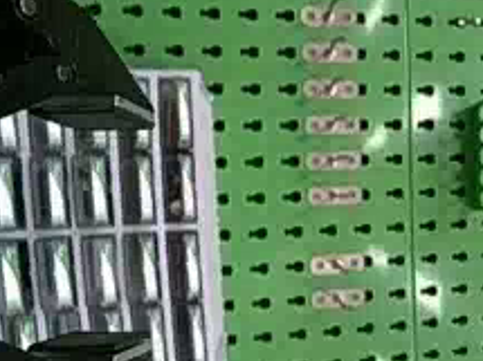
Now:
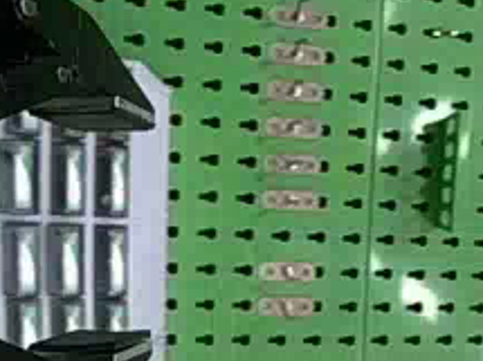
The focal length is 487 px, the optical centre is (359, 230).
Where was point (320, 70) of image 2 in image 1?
[353, 67]
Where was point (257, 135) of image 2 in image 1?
[298, 135]
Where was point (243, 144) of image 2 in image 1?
[286, 145]
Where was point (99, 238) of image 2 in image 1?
[173, 245]
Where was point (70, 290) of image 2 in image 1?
[150, 297]
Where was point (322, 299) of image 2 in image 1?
[372, 288]
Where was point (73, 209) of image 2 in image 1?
[146, 218]
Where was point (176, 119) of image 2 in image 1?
[219, 126]
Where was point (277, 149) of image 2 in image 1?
[318, 147]
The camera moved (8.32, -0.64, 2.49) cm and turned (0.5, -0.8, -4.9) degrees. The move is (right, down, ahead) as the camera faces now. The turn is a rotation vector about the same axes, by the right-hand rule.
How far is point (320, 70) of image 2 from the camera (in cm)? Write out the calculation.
Match in image 1: (353, 67)
Lens distortion: small
Corrected for the turn = (353, 67) rotated by (-0.5, 0.8, 4.9) degrees = (374, 72)
Parallax in x = 374 - 320 = 54 px
Pixels from centre = 374 - 359 = 15 px
Depth = (focal length * move right - pixels from centre * move ahead) / parallax = (487 * 8.32 - 15 * 2.49) / 54 = (4051.84 - 37.35) / 54 = 4014.49 / 54 = 74.3 cm
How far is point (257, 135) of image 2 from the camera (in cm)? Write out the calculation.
Match in image 1: (298, 135)
Lens distortion: small
Corrected for the turn = (298, 135) rotated by (-0.5, 0.8, 4.9) degrees = (313, 135)
Parallax in x = 313 - 257 = 56 px
Pixels from centre = 313 - 359 = -46 px
Depth = (focal length * move right - pixels from centre * move ahead) / parallax = (487 * 8.32 - (-46) * 2.49) / 56 = (4051.84 - (-114.54)) / 56 = 4166.38 / 56 = 74.4 cm
